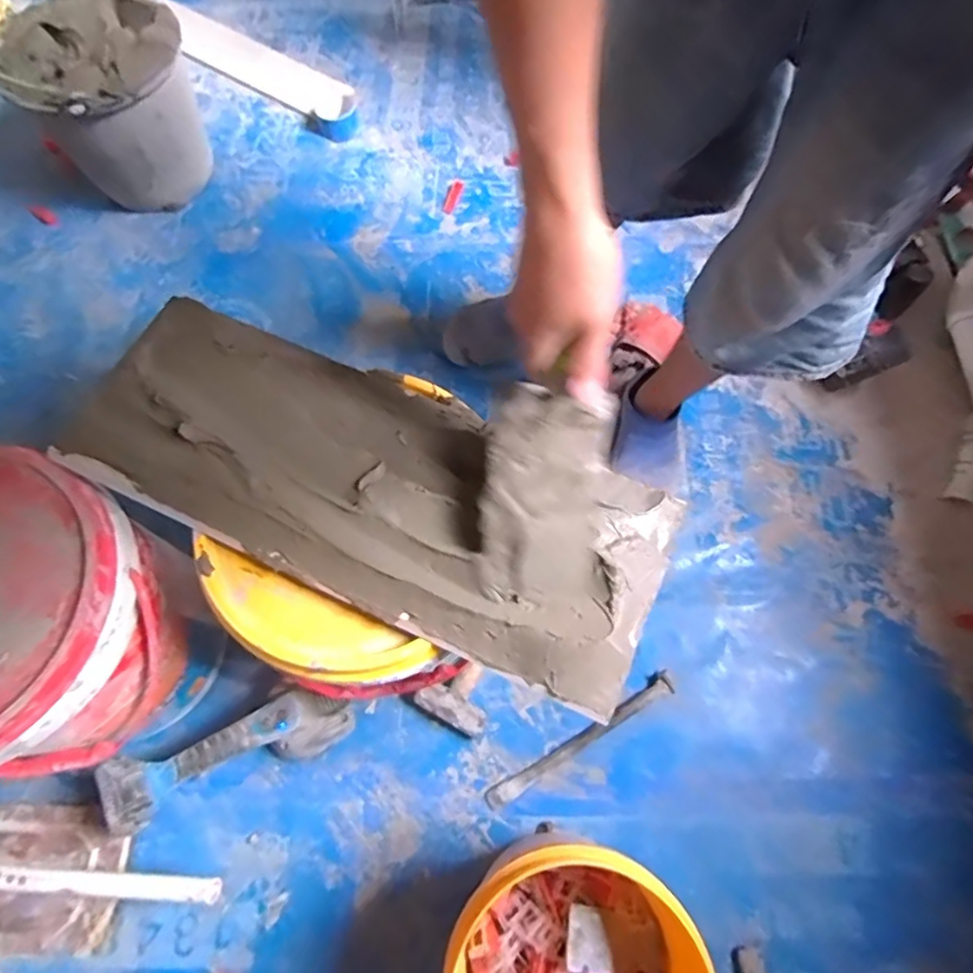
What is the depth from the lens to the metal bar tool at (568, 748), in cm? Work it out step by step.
Opposite edges: (486, 803), (671, 679)
Real size parallel to the image plane ≈ 30.6 cm
Size in pixels = √((671 − 486)² + (803 − 679)²) = 223 px
Focal length ≈ 590 px
Depth = focal length × real size / size in pixels = 590 × 30.6 / 223 = 81.0 cm
